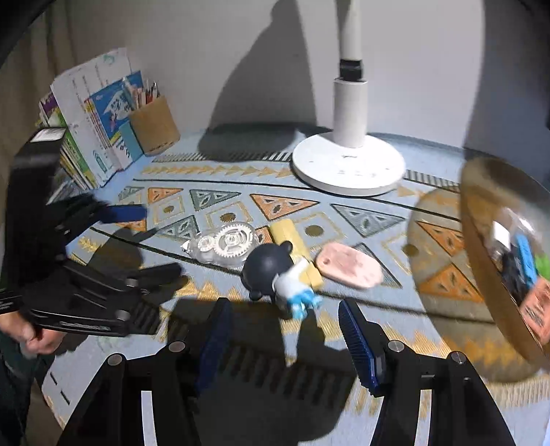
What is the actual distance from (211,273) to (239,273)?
1.13 inches

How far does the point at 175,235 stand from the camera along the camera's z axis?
247 millimetres

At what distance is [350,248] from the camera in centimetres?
18.7

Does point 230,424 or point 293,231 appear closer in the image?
point 230,424

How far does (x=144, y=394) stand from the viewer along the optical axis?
0.12 meters

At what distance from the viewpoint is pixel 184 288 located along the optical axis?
194mm

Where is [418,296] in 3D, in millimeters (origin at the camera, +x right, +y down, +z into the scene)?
(121, 60, 155)

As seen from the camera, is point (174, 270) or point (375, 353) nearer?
point (375, 353)

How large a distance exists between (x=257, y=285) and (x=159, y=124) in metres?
0.43

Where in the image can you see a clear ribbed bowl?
(514, 256)

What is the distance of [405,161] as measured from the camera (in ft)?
0.96

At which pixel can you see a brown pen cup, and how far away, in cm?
[154,127], 40.7 cm

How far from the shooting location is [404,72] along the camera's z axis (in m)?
0.24

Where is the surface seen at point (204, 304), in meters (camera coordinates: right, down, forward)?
(-0.063, 0.070, 0.181)

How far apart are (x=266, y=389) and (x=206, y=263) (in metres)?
0.13

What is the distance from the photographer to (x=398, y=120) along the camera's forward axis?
0.30 meters

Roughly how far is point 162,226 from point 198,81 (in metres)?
0.31

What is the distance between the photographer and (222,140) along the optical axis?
413 millimetres

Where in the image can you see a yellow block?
(294, 243)

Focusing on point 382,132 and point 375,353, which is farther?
point 382,132

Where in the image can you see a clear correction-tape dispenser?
(223, 243)
